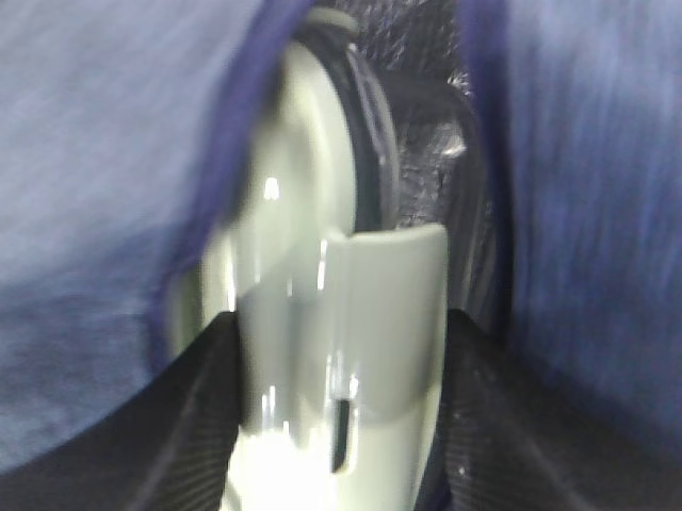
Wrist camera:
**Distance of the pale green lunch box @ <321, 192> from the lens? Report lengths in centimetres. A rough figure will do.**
9

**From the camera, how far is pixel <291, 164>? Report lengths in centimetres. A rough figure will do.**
9

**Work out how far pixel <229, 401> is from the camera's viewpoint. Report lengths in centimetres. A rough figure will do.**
10

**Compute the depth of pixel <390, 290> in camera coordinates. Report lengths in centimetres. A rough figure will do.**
9

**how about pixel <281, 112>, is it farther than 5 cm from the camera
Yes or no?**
Yes.

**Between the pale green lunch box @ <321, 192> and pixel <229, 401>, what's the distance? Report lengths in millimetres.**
47

